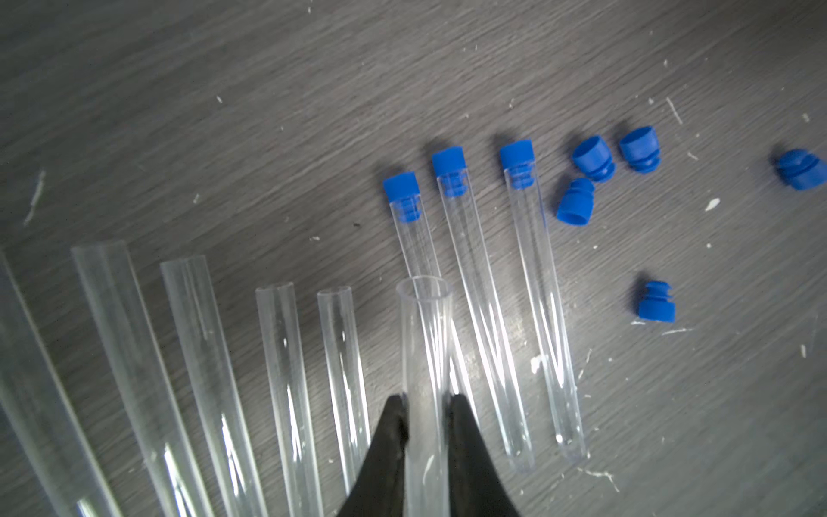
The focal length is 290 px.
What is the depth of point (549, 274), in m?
0.154
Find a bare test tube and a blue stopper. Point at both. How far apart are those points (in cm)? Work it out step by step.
Bare test tube: pixel (101, 261), depth ≈ 12.3 cm
Blue stopper: pixel (592, 155), depth ≈ 14.1 cm
Offset in the image plane ≈ 22.6 cm
Depth offset = 14.1 − 12.3 = 1.8 cm
Total distance = √(offset in the image plane² + depth offset²) = √(22.6² + 1.8²) = 22.7 cm
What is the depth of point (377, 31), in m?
0.136
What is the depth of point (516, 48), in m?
0.147
